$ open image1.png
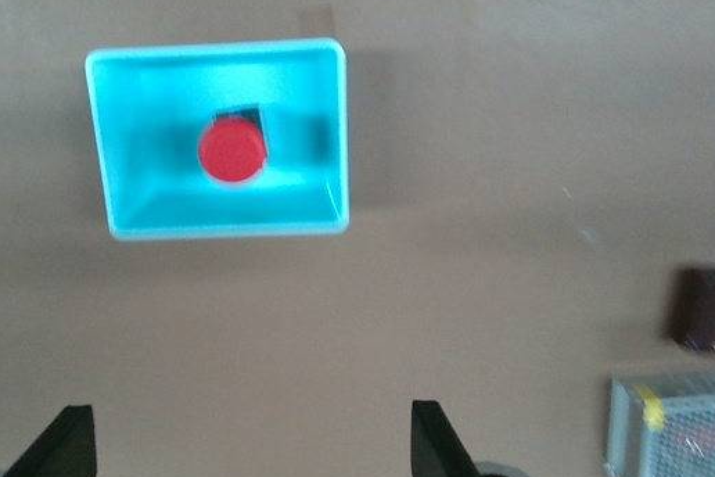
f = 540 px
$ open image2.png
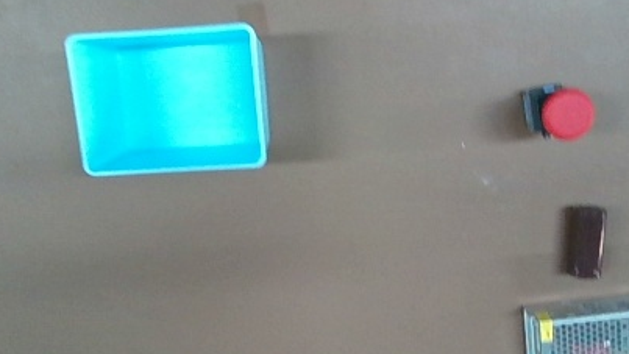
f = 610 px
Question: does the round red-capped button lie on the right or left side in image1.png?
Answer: left

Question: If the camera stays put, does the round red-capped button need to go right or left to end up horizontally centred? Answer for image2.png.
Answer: left

